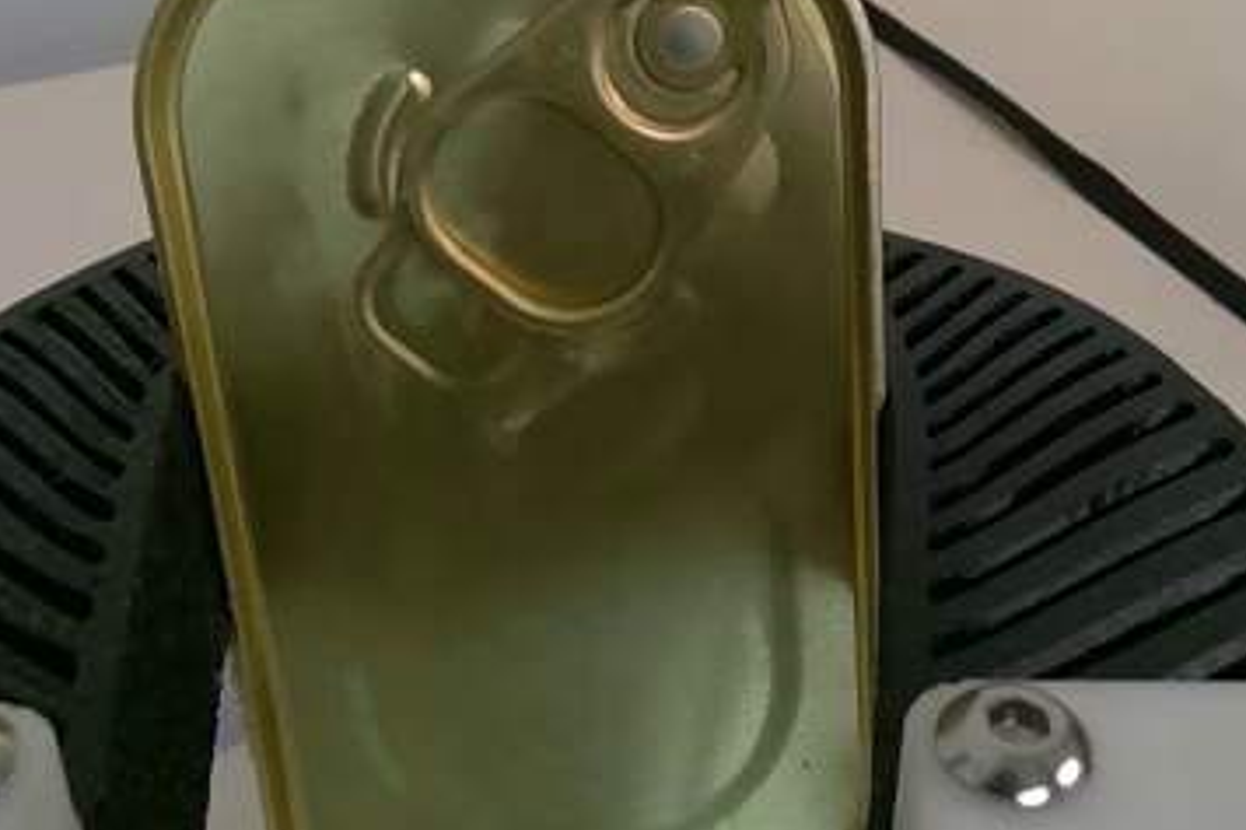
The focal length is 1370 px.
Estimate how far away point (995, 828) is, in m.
0.06
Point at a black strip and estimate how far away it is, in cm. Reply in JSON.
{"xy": [1104, 190], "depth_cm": 53.9}
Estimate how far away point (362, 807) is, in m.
0.11
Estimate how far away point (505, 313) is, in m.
0.10
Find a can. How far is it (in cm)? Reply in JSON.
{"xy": [505, 145], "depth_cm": 9.9}
